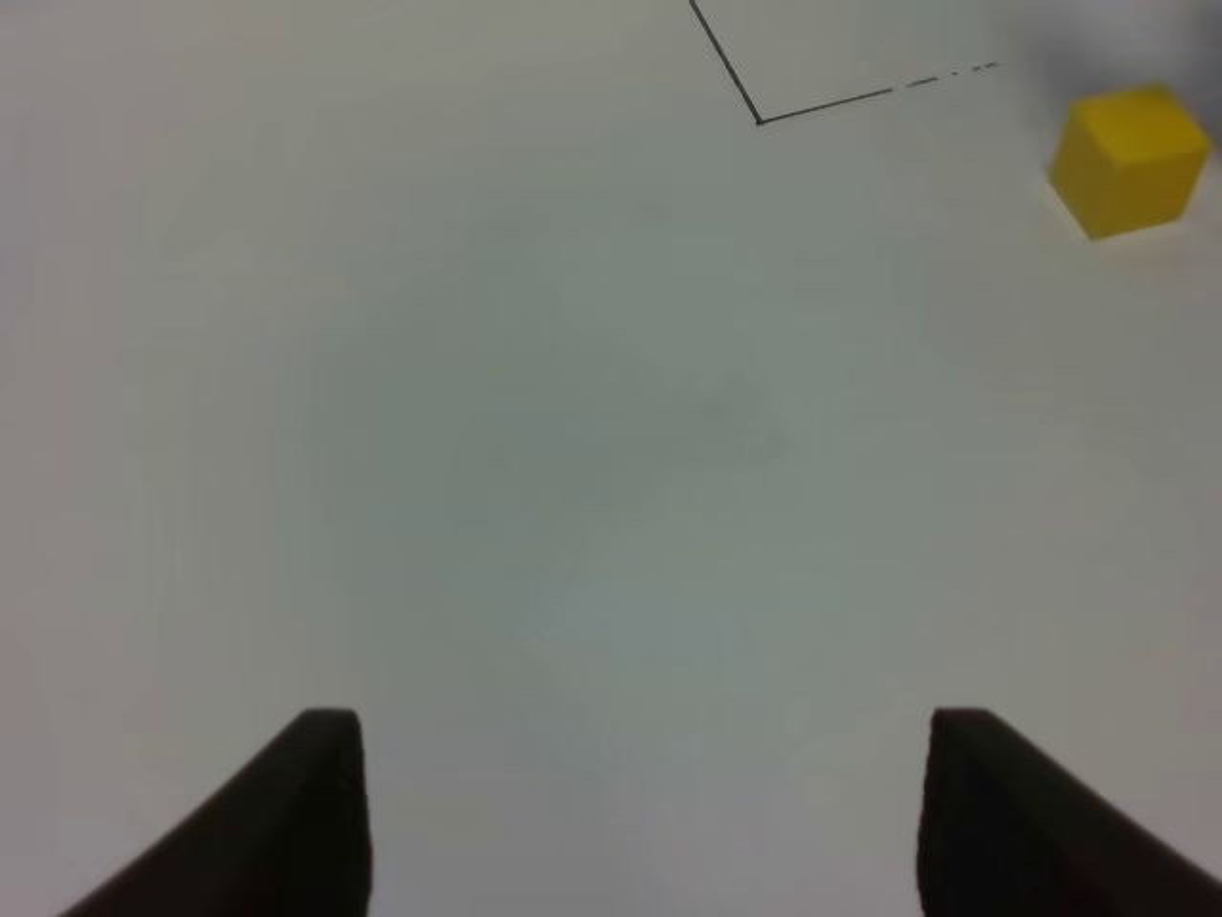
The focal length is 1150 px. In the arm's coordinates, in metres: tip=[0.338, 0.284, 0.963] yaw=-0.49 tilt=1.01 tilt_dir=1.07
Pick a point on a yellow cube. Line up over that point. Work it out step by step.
Yellow cube: pixel (1135, 151)
Going straight down, the gripper lands: below the picture
Offset right in the picture ≈ 0.204 m
Offset up in the picture ≈ 0.313 m
Picture right, in the arm's axes = (cos(yaw), sin(yaw)) = (cos(-0.49), sin(-0.49)) = (0.882, -0.471)
Picture up, in the arm's axes = (-sin(yaw), cos(yaw)) = (0.471, 0.882)
Move = offset right · picture right + offset up · picture up = 0.204 · (0.882, -0.471) + 0.313 · (0.471, 0.882) = (0.327, 0.180) m
Target = tip + move = (0.338, 0.284) + (0.327, 0.180) = (0.665, 0.464) m
Distance to move = √(0.327² + 0.180²) = 0.373 m
Lined up to begin with (within 0.02 m)? 0.373 ≥ 0.02, so no
